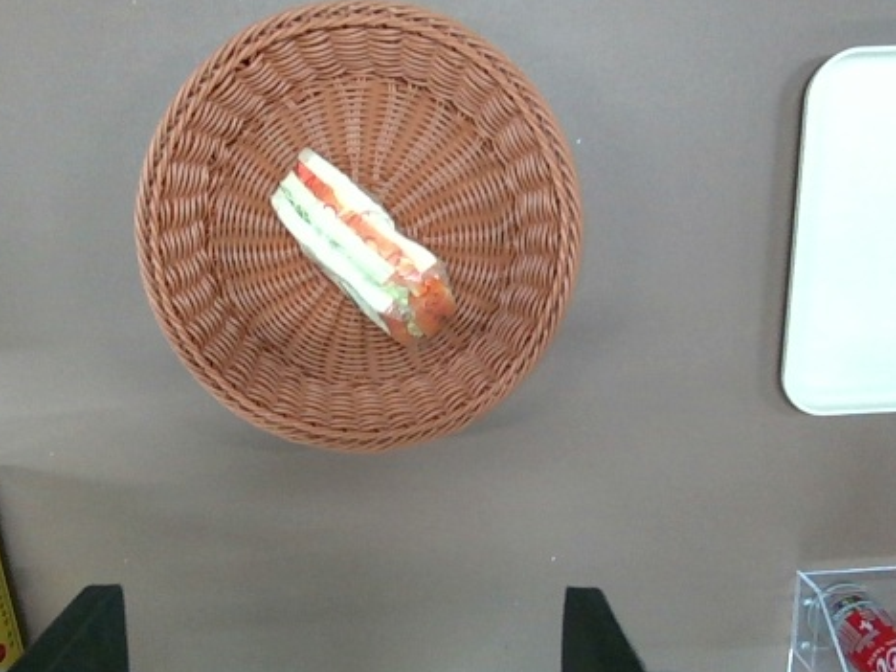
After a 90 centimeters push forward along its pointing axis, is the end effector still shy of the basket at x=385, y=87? No.
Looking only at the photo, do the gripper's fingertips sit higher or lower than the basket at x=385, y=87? Lower.
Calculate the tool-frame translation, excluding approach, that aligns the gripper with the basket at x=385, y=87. Right: 0.1 centimeters / up: 17.9 centimeters.
